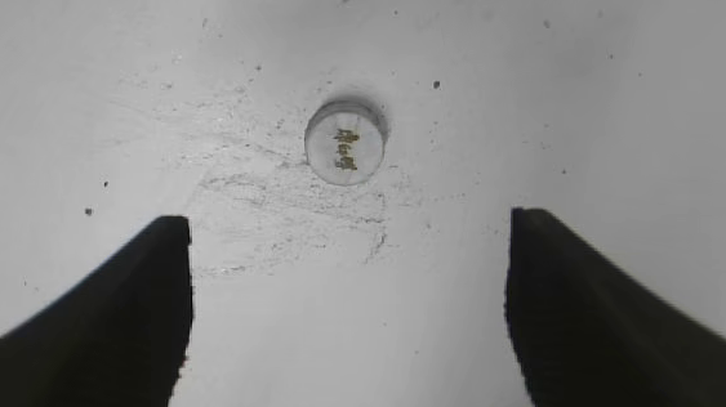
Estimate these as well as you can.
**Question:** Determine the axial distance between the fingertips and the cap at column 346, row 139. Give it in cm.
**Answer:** I'd say 10.0 centimeters.

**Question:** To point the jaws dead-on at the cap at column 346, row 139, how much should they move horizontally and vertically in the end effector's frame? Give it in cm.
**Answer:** Shift 0.1 centimeters left and 2.2 centimeters down.

